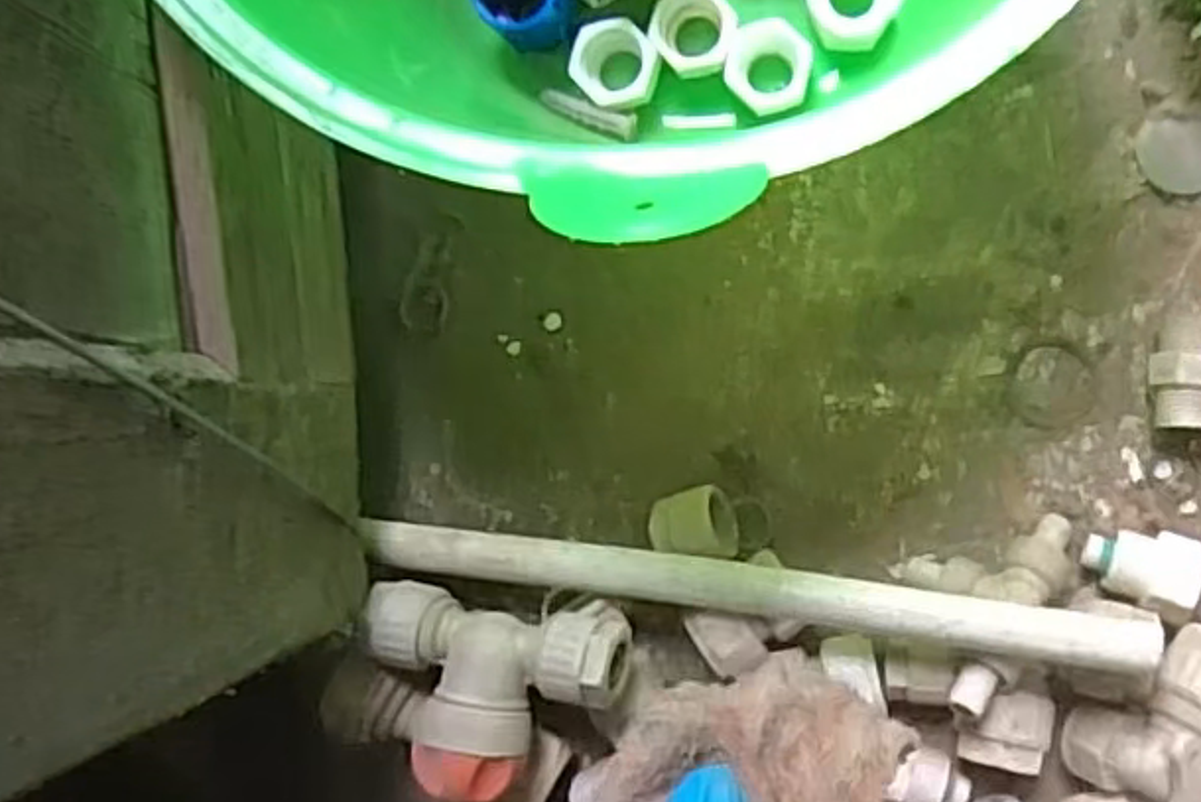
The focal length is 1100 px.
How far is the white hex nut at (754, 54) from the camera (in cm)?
39.8
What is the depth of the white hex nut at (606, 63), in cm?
40.4
